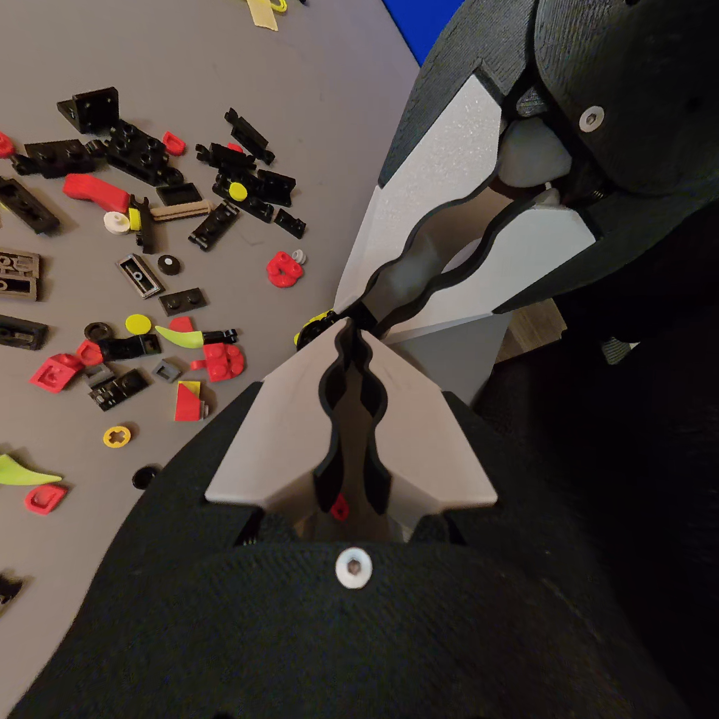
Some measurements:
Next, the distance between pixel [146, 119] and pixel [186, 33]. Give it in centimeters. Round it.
6

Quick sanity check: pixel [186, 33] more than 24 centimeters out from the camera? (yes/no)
no

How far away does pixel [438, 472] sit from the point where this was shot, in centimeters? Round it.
7

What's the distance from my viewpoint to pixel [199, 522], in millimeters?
60

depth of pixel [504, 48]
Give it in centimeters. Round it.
9

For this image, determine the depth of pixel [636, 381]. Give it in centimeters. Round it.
19

